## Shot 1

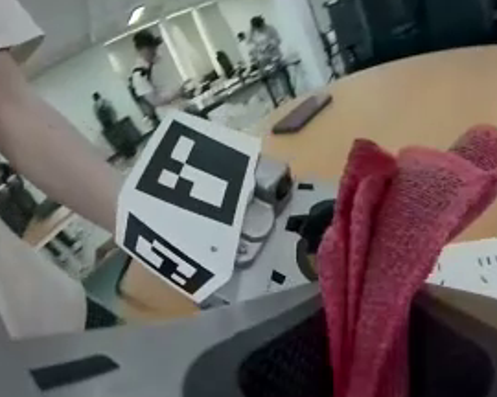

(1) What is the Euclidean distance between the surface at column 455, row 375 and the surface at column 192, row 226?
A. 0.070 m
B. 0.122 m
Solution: B
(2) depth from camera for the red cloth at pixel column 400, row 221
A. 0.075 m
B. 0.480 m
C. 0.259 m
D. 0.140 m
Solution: A
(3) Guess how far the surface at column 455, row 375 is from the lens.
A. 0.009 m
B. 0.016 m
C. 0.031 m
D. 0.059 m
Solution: D
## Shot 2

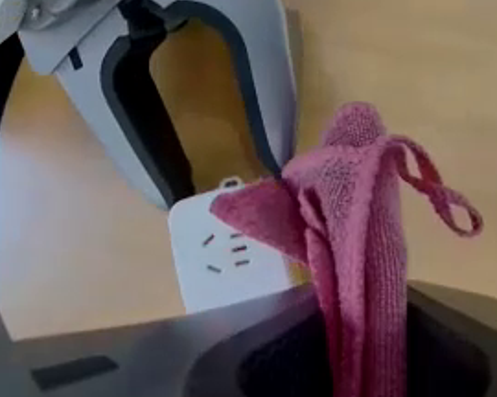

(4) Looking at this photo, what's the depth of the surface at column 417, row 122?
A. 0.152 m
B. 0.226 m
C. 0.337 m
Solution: A
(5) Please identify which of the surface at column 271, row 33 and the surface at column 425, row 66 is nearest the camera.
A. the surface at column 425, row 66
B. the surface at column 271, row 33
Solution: B
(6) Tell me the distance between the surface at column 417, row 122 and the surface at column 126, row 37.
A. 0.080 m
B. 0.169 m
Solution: B
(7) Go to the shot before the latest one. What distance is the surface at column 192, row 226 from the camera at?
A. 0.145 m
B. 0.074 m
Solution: A
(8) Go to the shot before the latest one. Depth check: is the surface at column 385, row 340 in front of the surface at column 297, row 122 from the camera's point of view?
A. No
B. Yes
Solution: B
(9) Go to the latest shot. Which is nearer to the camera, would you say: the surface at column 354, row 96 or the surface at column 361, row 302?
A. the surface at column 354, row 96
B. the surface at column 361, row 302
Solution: B
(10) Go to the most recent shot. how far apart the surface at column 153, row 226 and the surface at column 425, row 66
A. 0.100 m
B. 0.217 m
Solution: B
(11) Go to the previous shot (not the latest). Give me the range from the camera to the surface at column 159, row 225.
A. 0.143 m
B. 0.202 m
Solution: A
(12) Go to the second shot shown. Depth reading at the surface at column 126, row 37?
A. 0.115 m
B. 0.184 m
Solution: A
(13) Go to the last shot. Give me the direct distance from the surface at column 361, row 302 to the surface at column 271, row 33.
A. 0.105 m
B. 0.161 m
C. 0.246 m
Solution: A
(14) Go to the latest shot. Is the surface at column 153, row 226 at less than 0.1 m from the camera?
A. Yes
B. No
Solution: B
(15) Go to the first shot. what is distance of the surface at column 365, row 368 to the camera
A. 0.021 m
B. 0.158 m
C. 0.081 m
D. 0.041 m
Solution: C
